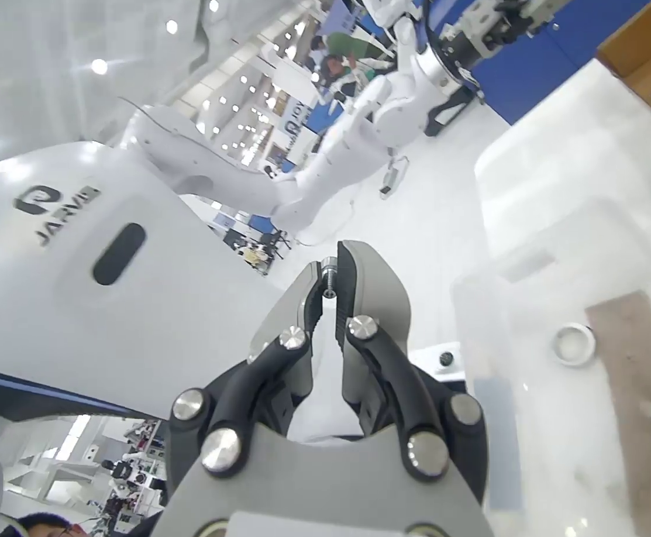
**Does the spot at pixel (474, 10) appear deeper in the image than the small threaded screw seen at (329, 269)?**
Yes

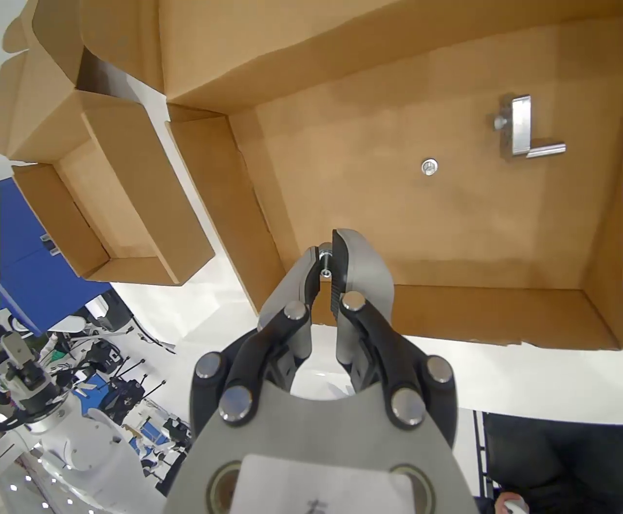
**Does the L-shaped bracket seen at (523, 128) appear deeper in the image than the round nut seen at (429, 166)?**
No

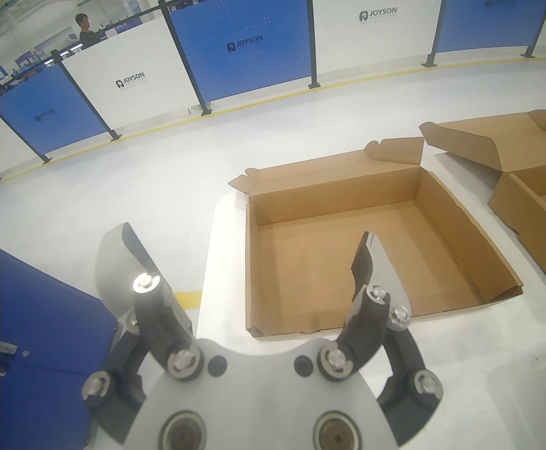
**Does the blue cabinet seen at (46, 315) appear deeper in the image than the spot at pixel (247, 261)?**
Yes

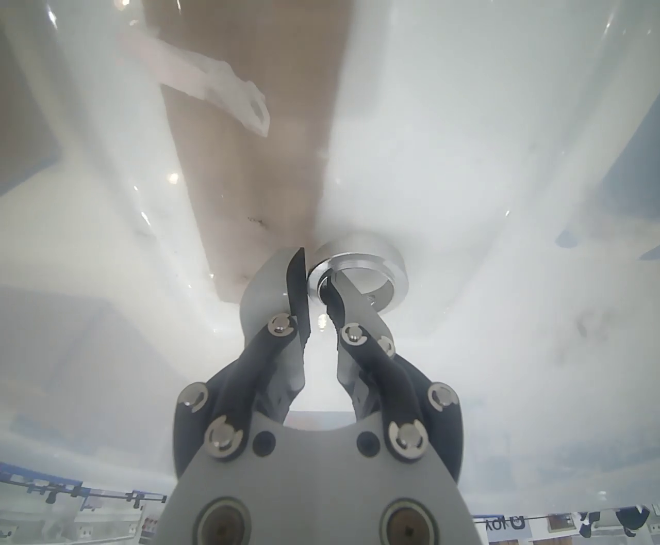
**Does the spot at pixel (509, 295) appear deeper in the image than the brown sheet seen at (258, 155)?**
Yes

